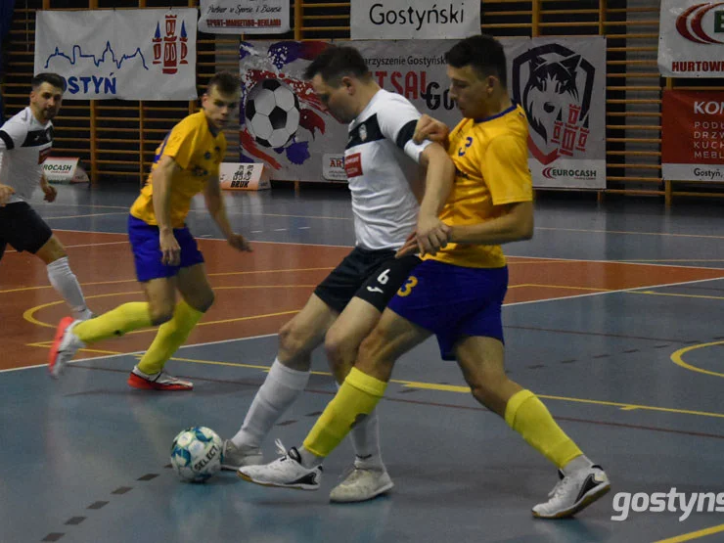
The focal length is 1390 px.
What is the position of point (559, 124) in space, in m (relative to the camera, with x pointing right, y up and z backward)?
(2.68, 1.99, -18.87)

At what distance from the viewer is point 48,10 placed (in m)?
22.5

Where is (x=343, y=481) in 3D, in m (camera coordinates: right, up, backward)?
(-0.07, -0.76, -4.98)

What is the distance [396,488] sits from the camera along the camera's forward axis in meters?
5.08

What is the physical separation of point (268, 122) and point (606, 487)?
17.0 metres

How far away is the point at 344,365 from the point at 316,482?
432mm

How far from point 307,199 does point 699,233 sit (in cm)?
643

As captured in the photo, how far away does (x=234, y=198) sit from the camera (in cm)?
1964

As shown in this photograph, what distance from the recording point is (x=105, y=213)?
1727 centimetres

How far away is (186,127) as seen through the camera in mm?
6715

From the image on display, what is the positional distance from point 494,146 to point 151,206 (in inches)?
113

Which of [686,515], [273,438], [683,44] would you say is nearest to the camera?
[686,515]

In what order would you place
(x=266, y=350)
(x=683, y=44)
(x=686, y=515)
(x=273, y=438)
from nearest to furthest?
(x=686, y=515) → (x=273, y=438) → (x=266, y=350) → (x=683, y=44)

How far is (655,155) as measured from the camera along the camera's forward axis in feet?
62.2

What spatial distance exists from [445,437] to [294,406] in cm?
93

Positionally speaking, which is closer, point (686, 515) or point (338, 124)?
point (686, 515)

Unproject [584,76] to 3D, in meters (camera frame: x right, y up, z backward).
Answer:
(2.99, 2.61, -18.64)

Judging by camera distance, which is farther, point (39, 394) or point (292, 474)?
point (39, 394)

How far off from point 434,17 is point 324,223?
4836 mm

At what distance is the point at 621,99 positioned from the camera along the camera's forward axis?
1924 centimetres

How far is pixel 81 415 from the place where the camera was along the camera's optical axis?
6.31 metres

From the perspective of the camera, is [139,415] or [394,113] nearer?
[394,113]

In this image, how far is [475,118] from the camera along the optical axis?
4699mm
